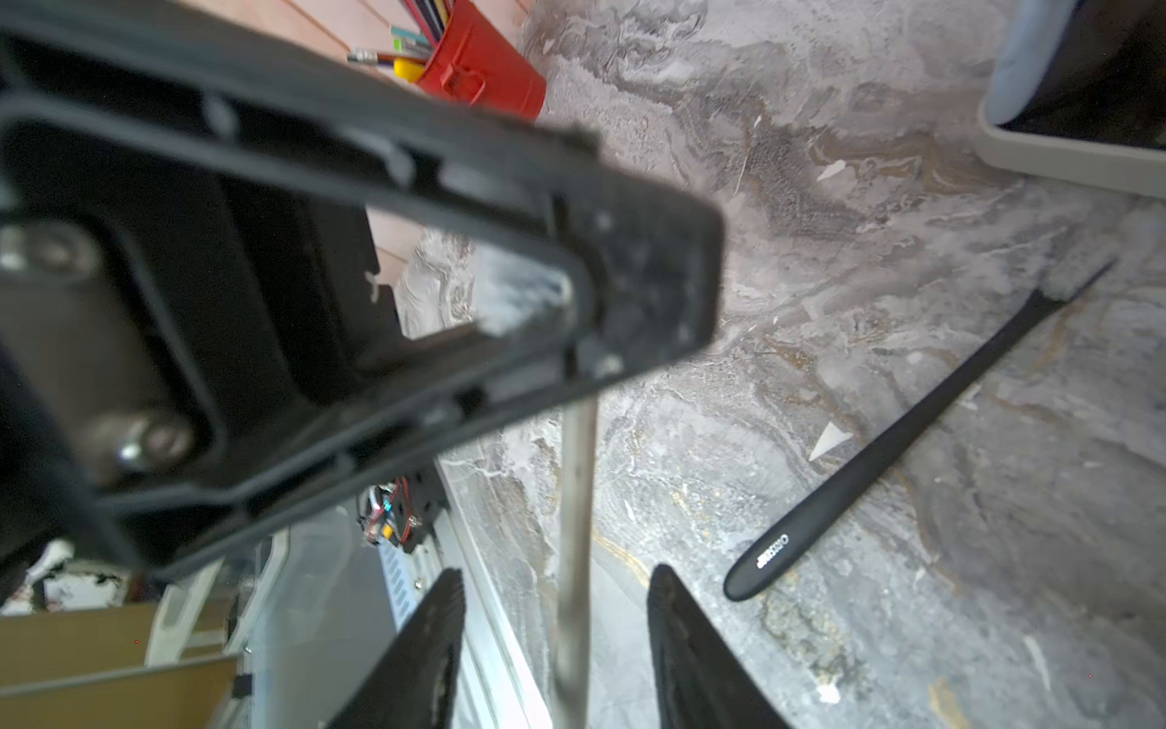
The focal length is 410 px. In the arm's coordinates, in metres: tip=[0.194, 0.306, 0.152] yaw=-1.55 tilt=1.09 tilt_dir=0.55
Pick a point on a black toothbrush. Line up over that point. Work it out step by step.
Black toothbrush: pixel (803, 525)
Spot straight below the gripper: (767, 572)
Gap right in the image ≈ 0.018 m
Gap up in the image ≈ 0.018 m
Image right, in the arm's axes = (cos(yaw), sin(yaw)) = (cos(-1.55), sin(-1.55)) = (0.021, -1.000)
Image up, in the arm's axes = (-sin(yaw), cos(yaw)) = (1.000, 0.021)
Move = gap right × image right + gap up × image up = 0.018 × (0.021, -1.000) + 0.018 × (1.000, 0.021) = (0.018, -0.018) m
New position = tip + move = (0.194, 0.306) + (0.018, -0.018) = (0.212, 0.288) m
Length of the move = √(0.018² + (-0.018)²) = 0.025 m
Lined up before the move (within 0.02 m)? 0.025 ≥ 0.02, so no
